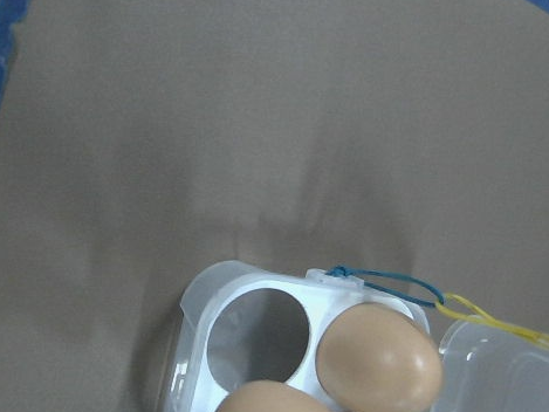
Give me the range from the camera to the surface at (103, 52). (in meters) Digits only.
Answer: 0.198
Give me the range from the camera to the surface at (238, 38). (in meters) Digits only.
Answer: 0.219
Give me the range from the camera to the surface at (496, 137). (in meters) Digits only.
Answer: 0.282
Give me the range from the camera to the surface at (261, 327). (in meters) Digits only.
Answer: 0.232
